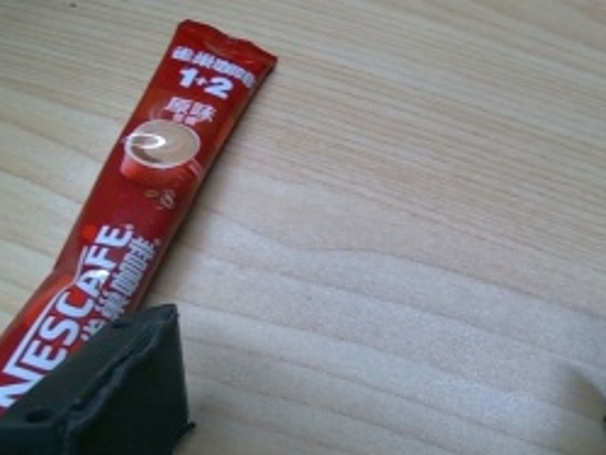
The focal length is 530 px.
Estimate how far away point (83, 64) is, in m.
0.149
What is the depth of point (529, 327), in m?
0.111
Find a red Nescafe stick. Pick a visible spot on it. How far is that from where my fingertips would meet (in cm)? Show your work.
Where the fingertips would meet: at (396, 322), depth ≈ 11.2 cm
Red Nescafe stick: at (212, 69), depth ≈ 13.3 cm
Forward = object depth − fingertip depth = 13.3 − 11.2 = 2.1 cm
Right of the fingertips ≈ -4.5 cm
Down from the fingertips ≈ -6.3 cm
Total distance = √(forward² + right² + down²) = √(2.1² + (-4.5)² + (-6.3)²) = 8.0 cm
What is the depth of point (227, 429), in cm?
10.0
